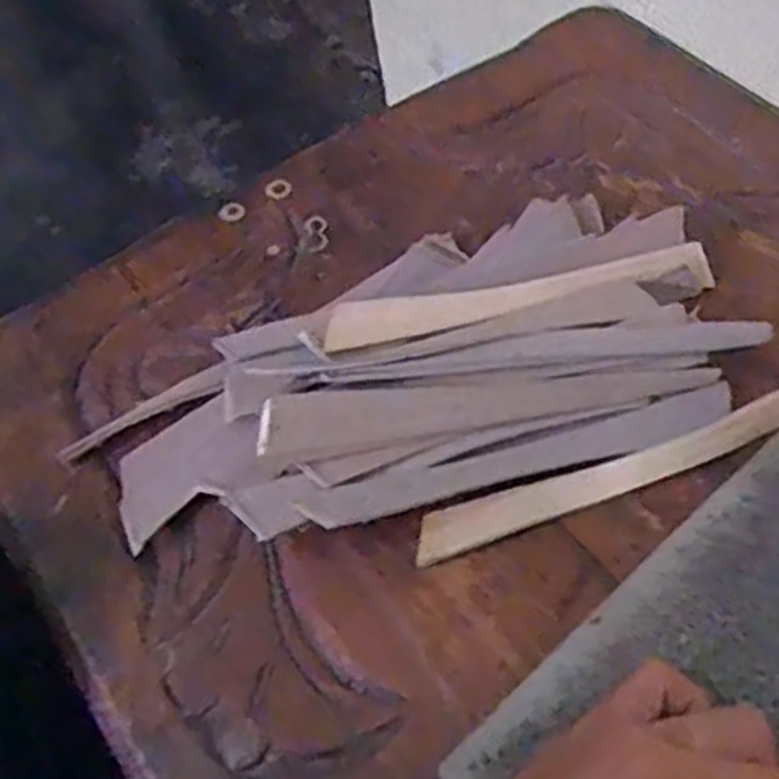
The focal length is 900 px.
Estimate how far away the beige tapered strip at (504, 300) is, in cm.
42.1
